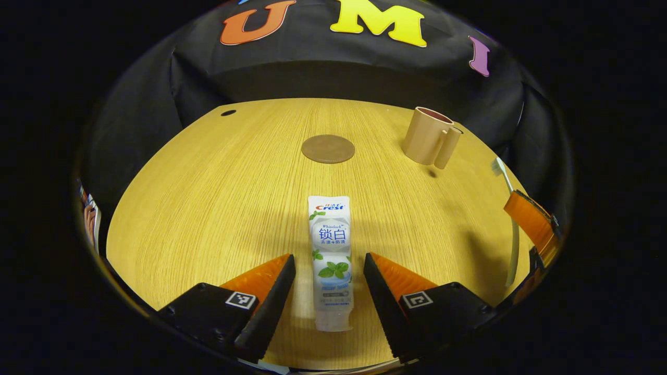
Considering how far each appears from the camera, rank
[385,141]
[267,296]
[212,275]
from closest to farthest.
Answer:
[267,296] → [212,275] → [385,141]

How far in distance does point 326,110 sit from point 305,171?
287 mm

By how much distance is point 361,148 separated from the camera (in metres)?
0.28

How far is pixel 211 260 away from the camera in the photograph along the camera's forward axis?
0.12 metres

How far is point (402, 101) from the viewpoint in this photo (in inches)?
20.44

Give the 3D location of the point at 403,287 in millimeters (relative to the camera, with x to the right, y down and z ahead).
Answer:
(47, 72, 83)

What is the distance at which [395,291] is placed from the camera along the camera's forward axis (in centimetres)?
8.0

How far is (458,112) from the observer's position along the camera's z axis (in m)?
0.50

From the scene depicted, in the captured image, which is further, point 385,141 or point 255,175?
point 385,141

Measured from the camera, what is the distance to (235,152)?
25.3cm

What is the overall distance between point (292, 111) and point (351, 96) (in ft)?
0.83

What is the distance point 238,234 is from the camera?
0.15m

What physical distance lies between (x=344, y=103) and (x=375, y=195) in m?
0.41

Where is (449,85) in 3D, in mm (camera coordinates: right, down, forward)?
(478, -478, 406)

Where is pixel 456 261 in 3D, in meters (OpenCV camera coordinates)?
(0.149, 0.096, 0.137)

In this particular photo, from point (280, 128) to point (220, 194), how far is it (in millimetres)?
210

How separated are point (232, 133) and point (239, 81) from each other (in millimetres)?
331

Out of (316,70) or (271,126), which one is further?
(316,70)

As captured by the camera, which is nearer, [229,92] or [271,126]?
[271,126]

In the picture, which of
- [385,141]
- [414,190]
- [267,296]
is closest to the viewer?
[267,296]

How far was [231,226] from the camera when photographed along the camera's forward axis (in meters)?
0.16

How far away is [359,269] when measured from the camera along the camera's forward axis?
13.6 centimetres

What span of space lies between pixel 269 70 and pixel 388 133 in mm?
464
